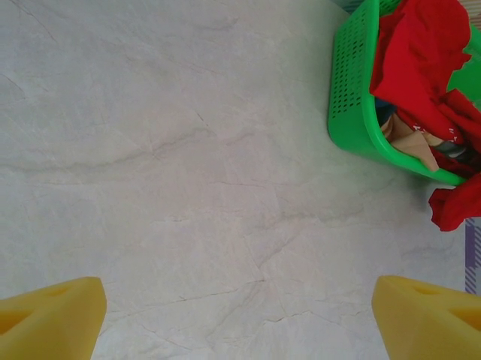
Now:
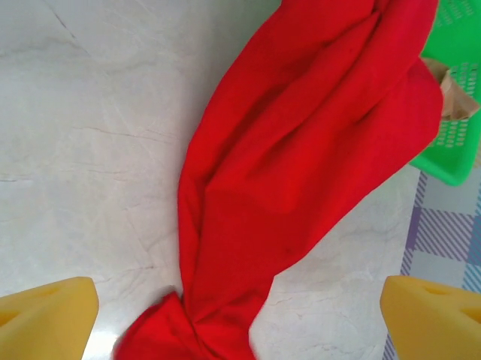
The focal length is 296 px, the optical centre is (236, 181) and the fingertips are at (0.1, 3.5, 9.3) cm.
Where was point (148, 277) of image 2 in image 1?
[261, 288]
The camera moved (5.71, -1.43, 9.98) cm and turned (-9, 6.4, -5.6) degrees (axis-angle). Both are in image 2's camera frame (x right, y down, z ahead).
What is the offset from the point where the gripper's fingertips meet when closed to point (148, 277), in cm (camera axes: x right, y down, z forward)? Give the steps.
Match in image 1: (261, 288)
Lens distortion: small
Without the rotation = (261, 288) rotated by (9, -6.4, 5.6) degrees = (220, 238)
Disparity in x = 220 - 148 = 72 px
Pixels from centre = 220 - 236 = -16 px
Depth = (focal length × move right - pixels from centre × move ahead) / disparity = (296 × 5.71 - (-16) × 9.98) / 72 = (1690.16 - (-159.68)) / 72 = 1849.84 / 72 = 25.7 cm
Right of the camera ≈ -7.7 cm
Down from the camera ≈ 8.5 cm
From the fingertips = (right, down, depth) - fingertips = (-7.7, 8.5, 25.7) - (0.1, 3.5, 9.3) = (-7.8, 5.0, 16.4) cm
Would closing now pinch that exact spot? no
